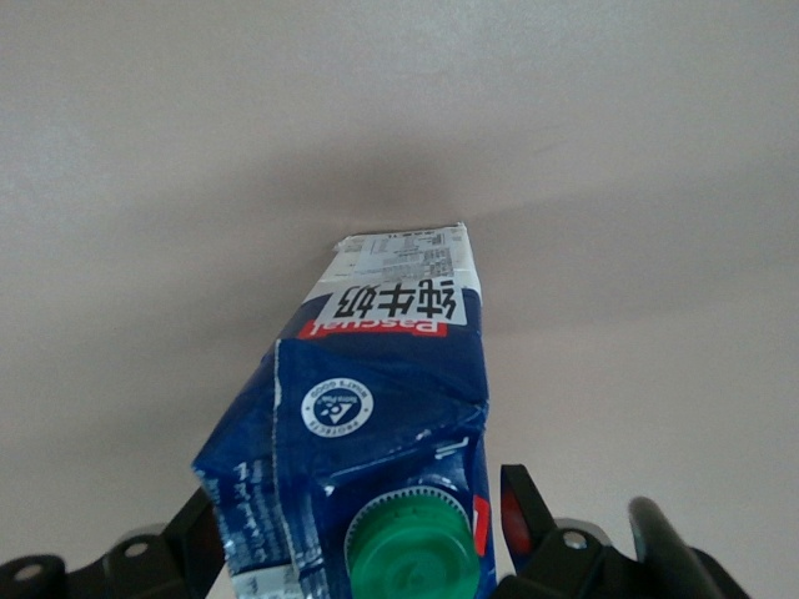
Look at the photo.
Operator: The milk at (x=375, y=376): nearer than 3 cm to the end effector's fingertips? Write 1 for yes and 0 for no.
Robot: 0
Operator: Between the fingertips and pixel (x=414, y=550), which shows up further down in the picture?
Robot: pixel (x=414, y=550)
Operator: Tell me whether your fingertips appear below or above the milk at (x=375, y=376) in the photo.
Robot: below
